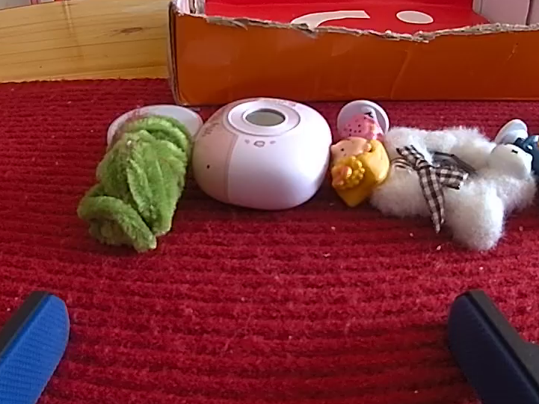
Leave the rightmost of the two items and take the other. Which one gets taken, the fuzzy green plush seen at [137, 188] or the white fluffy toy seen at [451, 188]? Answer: the fuzzy green plush
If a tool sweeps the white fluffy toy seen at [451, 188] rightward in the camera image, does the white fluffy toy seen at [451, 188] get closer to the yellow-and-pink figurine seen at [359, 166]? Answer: no
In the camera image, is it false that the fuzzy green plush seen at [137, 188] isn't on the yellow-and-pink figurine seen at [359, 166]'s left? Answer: yes
